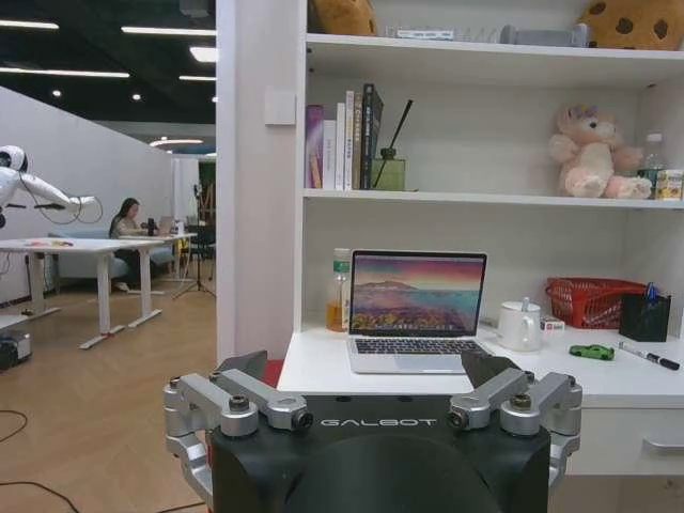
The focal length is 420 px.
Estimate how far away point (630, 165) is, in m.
1.118
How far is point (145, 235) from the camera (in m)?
5.156
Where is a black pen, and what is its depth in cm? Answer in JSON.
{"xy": [652, 357], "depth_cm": 87.8}
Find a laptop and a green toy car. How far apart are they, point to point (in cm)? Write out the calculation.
Laptop: at (414, 301), depth: about 95.0 cm
Green toy car: at (588, 352), depth: about 88.6 cm
Gap in the image plane: about 37.5 cm
Depth gap = 95.0 - 88.6 = 6.4 cm
Total distance = sqrt(gap in the image plane^2 + depth gap^2) = sqrt(37.5^2 + 6.4^2) = 38.0 cm
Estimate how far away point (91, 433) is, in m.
1.959
